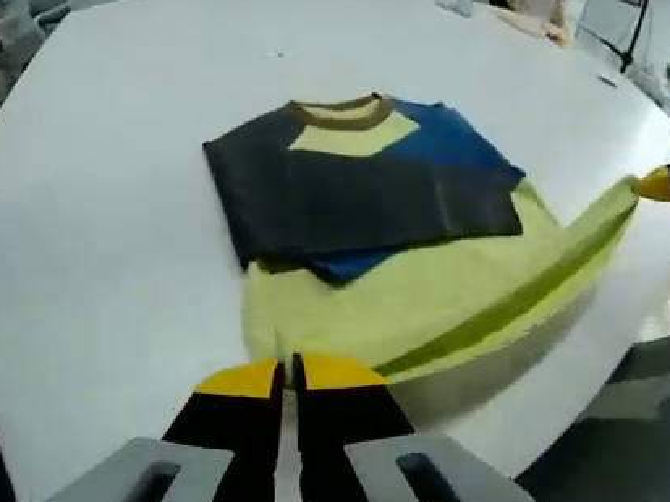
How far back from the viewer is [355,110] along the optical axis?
393 mm

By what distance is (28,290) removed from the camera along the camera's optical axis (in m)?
0.20

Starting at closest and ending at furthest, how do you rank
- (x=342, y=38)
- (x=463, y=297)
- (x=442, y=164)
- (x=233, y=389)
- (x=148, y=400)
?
(x=233, y=389), (x=148, y=400), (x=463, y=297), (x=442, y=164), (x=342, y=38)

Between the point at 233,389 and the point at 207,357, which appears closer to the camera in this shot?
the point at 233,389

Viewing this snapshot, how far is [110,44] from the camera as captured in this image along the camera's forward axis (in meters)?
0.45

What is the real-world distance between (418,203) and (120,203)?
10.98 inches

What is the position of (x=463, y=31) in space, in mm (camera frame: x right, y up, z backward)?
(369, 562, -737)

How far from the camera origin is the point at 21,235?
223 millimetres

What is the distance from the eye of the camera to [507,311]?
21.1 cm

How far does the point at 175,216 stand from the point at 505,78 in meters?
0.67

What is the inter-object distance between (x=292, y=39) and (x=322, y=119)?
0.870 ft

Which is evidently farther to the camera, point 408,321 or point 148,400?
point 408,321

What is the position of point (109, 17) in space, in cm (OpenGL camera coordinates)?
(-52.9, 54.9, -54.4)

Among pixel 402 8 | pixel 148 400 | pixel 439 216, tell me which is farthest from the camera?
pixel 402 8

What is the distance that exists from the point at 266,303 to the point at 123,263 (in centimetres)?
12.1

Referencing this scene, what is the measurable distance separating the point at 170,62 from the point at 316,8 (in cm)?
41.3

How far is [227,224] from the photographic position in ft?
0.91

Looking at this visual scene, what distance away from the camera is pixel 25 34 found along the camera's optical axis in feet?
3.60

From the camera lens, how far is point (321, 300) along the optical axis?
0.824ft

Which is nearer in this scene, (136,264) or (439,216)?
(136,264)

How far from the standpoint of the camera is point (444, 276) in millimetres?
280

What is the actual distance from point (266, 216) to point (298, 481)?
202 millimetres

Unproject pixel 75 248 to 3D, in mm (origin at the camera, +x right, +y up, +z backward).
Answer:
(-220, -6, -233)
